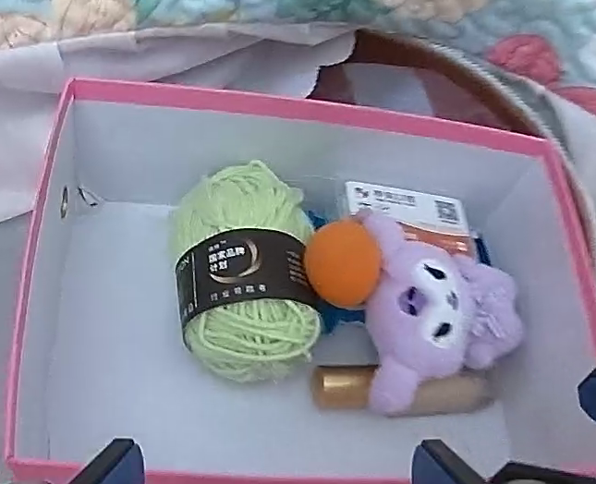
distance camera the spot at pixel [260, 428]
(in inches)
About 14.6 inches
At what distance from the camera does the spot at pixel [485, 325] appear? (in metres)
About 0.370 metres
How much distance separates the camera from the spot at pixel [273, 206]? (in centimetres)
About 37.0 centimetres
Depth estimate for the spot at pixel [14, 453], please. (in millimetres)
About 243 millimetres
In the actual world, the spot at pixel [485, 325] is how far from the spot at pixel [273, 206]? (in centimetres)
About 13.4 centimetres
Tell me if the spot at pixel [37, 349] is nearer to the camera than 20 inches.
Yes
